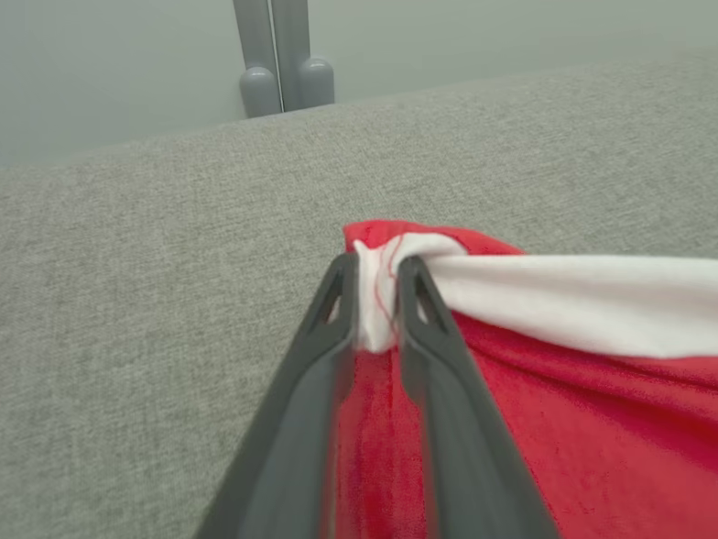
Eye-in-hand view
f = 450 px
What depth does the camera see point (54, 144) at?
47.0 cm.
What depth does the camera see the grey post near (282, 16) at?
44.0 cm.
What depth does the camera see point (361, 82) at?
52.3 cm.
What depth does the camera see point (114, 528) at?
10.2 cm.
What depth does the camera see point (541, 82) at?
24.3 cm.
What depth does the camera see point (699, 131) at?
20.8 cm.
